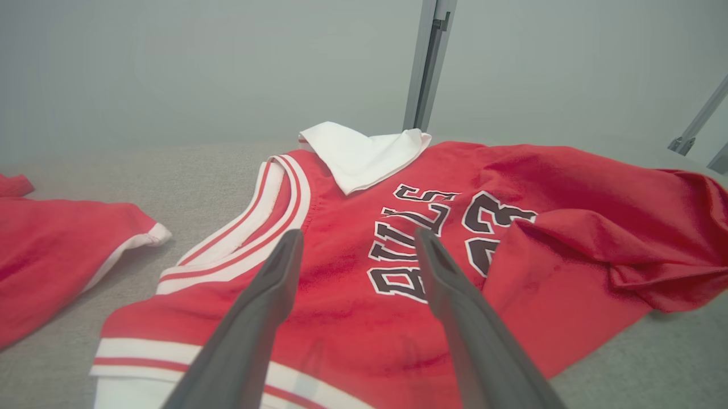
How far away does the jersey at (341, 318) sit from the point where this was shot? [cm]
approximately 15.6 cm
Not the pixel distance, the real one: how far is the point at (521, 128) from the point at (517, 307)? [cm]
approximately 74.5 cm
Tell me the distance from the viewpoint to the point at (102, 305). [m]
approximately 0.159 m
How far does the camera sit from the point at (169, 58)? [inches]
approximately 18.8 in
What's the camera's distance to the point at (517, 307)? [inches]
approximately 6.5 in
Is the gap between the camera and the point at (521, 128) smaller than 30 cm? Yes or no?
no
